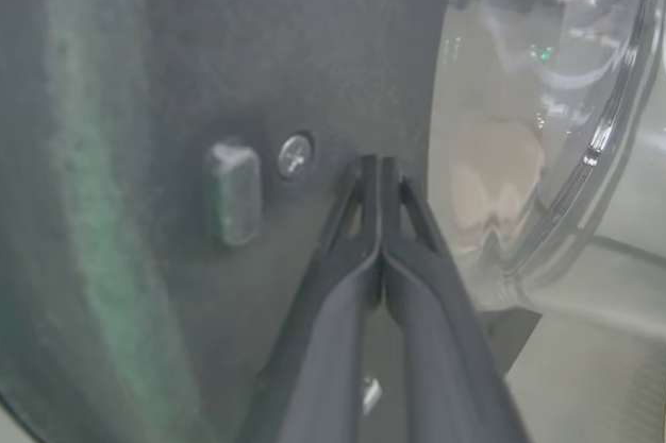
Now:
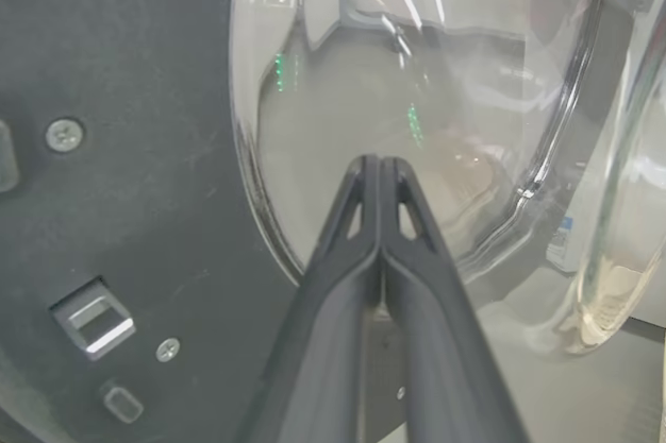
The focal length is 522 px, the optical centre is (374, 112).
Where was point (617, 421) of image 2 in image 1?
[627, 377]
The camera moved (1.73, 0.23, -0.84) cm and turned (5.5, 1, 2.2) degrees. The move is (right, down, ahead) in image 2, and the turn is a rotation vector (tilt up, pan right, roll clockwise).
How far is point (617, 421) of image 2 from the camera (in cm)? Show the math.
Same point in image 1: (627, 377)
Lens distortion: too large to triangulate
Depth by eye ≈ 48.9 cm
